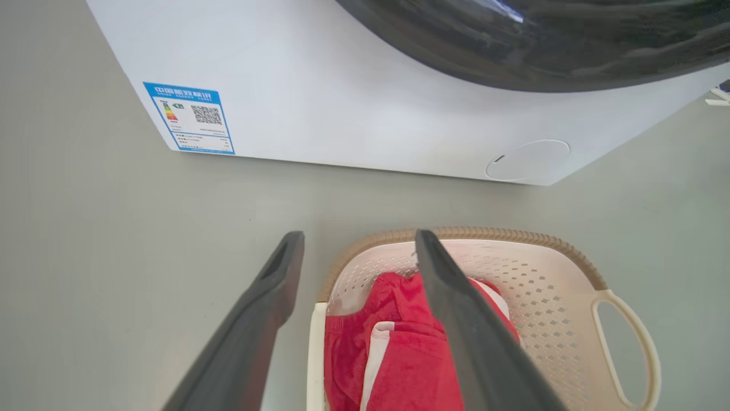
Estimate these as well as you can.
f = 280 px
straight-line distance the surface at x=544, y=32 to the surface at x=443, y=182 (cm): 27.5
less depth (the surface at x=624, y=237 vs the surface at x=544, y=32): surface at x=544, y=32
estimated 3D distance, the surface at x=564, y=155 to the surface at x=178, y=91 (cm): 45.6
depth of the surface at x=178, y=91 (cm): 25.1
Euclidean the surface at x=391, y=343–the surface at x=173, y=315 (cm): 23.4
